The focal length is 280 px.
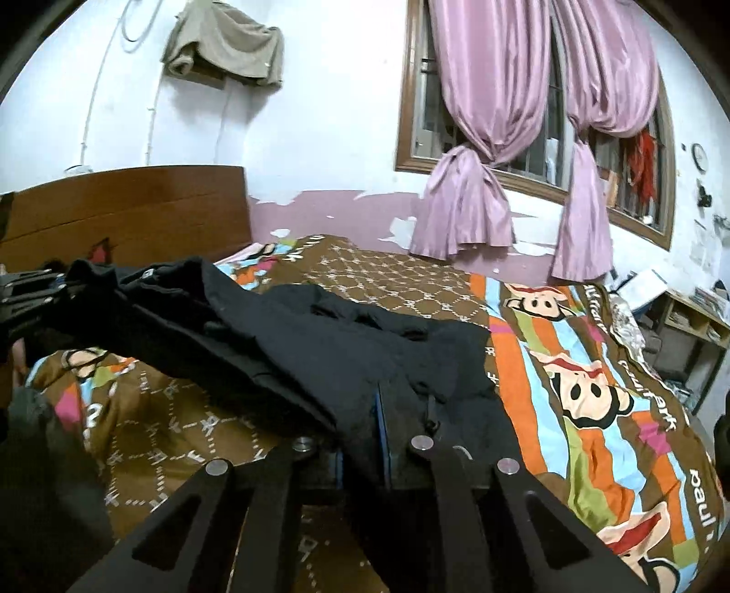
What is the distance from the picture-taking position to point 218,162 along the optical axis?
1.181 meters

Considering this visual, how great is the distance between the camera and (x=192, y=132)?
957mm

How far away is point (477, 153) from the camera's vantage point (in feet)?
3.584

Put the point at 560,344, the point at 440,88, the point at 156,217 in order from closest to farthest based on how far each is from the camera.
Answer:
the point at 560,344 < the point at 156,217 < the point at 440,88

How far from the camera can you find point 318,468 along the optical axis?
7.5 centimetres

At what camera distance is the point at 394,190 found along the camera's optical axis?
4.194 feet

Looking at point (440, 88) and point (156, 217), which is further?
point (440, 88)

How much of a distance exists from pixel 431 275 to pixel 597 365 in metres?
0.731

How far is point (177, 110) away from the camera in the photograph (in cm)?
81.2

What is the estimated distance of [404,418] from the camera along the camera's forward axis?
0.308 feet

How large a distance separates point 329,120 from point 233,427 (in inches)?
57.62

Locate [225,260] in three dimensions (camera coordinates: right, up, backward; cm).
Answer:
(-68.9, 29.0, -130.1)

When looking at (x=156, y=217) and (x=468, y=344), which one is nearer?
(x=468, y=344)

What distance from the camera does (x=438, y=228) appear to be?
4.014ft

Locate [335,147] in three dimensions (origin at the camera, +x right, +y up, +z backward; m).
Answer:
(-0.127, 0.881, -1.257)

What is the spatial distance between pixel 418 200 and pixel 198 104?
1237 mm

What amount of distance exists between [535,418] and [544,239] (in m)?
1.132
